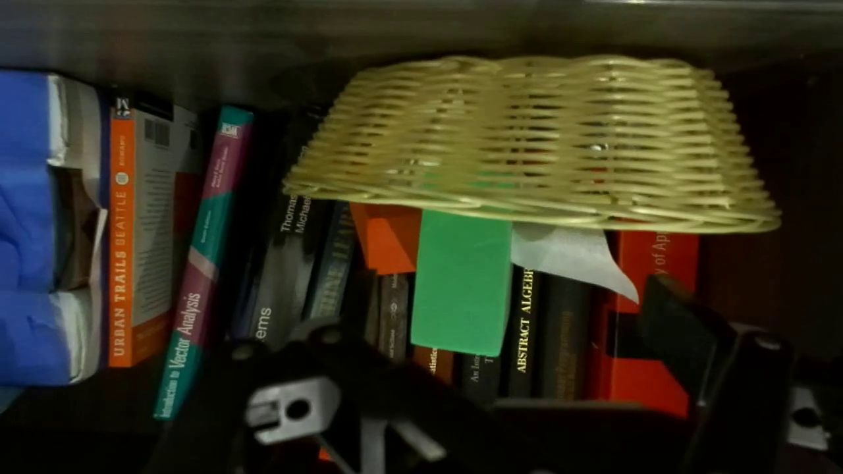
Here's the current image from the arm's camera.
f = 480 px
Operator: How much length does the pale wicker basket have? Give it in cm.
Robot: 18.0
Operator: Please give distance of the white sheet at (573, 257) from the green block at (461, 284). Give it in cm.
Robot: 5.9
